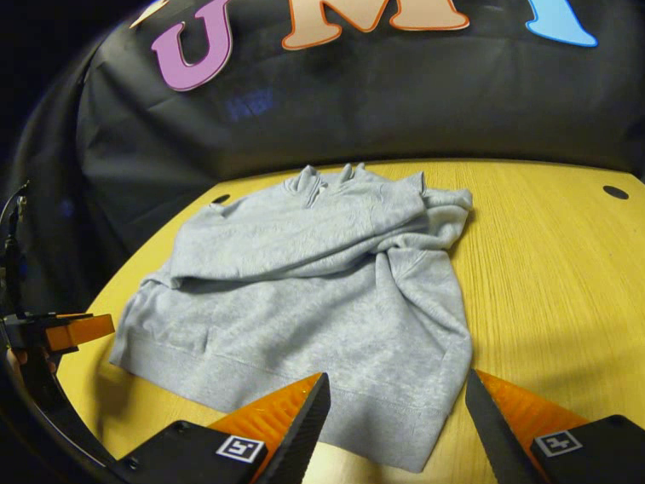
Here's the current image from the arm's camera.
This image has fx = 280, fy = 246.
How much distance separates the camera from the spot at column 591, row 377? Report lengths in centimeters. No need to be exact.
10 centimeters
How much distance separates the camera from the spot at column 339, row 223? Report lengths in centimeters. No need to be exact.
29 centimeters
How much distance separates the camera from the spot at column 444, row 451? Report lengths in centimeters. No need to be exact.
11 centimeters
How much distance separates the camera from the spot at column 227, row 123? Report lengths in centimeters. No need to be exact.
64 centimeters
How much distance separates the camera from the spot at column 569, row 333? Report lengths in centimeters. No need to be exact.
14 centimeters
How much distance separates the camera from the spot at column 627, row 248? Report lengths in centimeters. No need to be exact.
17 centimeters
